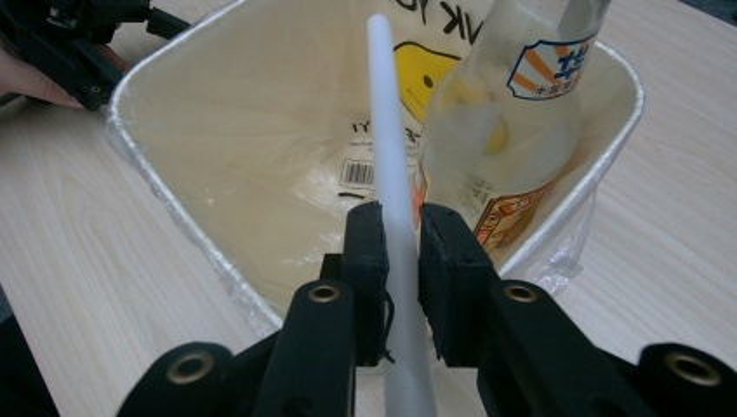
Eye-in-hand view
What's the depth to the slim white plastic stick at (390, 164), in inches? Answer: Somewhere near 5.2 in.
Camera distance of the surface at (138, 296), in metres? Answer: Looks like 0.257 m.
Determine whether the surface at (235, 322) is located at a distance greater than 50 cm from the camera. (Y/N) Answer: N
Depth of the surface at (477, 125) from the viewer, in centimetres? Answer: About 13.6 cm.
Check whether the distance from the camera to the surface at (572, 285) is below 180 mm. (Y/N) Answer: N
